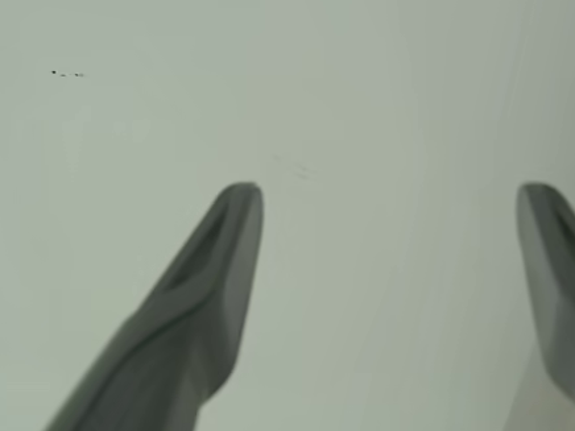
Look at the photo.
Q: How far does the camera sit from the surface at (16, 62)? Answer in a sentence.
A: The depth of the surface at (16, 62) is 710 mm.
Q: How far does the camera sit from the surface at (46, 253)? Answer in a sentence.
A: The depth of the surface at (46, 253) is 897 mm.
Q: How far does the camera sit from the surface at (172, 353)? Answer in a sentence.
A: The depth of the surface at (172, 353) is 83 mm.
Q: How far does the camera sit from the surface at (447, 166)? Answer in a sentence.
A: The depth of the surface at (447, 166) is 689 mm.
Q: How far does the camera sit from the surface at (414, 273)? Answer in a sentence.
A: The depth of the surface at (414, 273) is 803 mm.
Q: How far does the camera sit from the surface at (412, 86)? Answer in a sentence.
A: The depth of the surface at (412, 86) is 636 mm.
